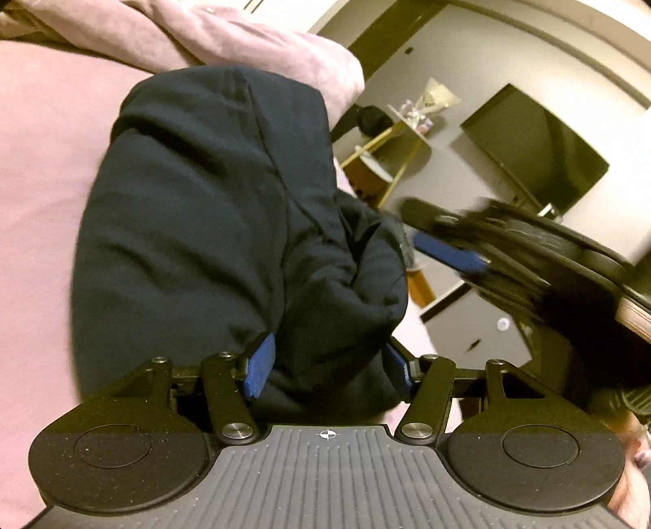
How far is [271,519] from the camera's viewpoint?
0.122 ft

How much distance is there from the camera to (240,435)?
0.059 m

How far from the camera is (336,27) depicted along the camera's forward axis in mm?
2821

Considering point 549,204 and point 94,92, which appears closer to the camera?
point 94,92

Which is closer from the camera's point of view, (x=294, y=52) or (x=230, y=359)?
(x=230, y=359)

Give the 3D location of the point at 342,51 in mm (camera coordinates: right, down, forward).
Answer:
(45, -577, 656)

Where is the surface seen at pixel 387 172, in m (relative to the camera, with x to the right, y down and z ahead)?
(0.459, -0.723, 2.163)

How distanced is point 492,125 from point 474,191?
18.68 inches

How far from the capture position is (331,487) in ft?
0.148

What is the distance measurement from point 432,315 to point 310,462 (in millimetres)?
1655

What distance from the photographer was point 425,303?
1924 millimetres

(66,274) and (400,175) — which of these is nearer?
(66,274)

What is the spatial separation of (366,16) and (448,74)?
1.772m

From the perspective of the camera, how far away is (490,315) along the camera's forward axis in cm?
123.6

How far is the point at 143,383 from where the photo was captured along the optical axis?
7.7cm

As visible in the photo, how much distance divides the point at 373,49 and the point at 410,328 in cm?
353.3

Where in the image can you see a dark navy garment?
(204, 204)

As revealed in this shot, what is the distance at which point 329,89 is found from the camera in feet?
2.092

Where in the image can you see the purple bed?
(41, 163)
